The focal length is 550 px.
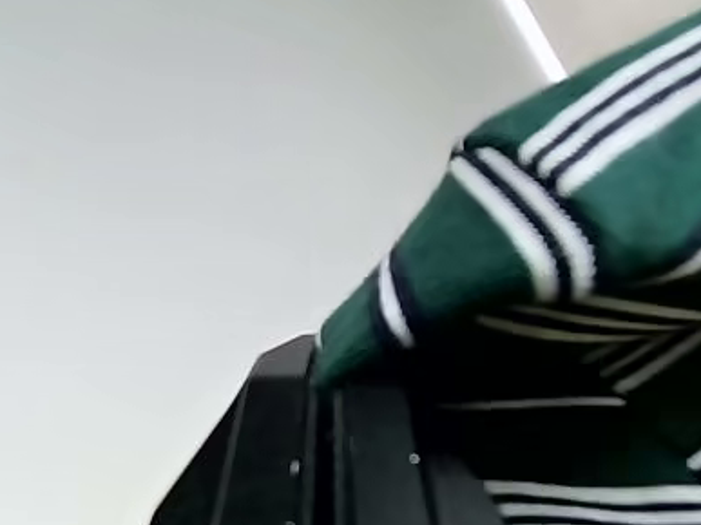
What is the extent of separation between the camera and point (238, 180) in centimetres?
69.5

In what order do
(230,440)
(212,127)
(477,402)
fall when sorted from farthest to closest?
1. (212,127)
2. (477,402)
3. (230,440)

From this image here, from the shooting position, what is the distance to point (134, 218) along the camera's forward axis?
0.62 m

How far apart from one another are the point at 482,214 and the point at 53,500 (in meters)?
0.59

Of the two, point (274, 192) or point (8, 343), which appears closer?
point (8, 343)

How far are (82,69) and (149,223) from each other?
0.20 meters

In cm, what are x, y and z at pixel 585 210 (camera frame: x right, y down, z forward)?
(2.6, -0.6, 6.4)

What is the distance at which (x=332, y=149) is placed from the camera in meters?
0.79

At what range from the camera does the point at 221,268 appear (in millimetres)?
656

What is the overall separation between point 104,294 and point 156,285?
0.187ft

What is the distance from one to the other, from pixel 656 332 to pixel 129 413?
1.880ft

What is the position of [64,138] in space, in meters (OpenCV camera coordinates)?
(-0.320, -0.138, 0.600)

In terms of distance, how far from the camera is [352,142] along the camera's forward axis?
81.7 centimetres

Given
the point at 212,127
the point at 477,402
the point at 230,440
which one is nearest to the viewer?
the point at 230,440

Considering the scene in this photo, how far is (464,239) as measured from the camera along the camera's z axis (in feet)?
0.21

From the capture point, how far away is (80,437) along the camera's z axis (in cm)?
53.9

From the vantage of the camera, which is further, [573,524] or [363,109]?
[363,109]

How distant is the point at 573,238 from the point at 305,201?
688mm

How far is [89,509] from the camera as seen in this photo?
528mm

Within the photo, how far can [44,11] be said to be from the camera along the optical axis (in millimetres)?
631

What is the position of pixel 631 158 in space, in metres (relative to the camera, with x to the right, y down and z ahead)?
(0.033, -0.012, 0.067)

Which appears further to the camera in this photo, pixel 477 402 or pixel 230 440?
pixel 477 402
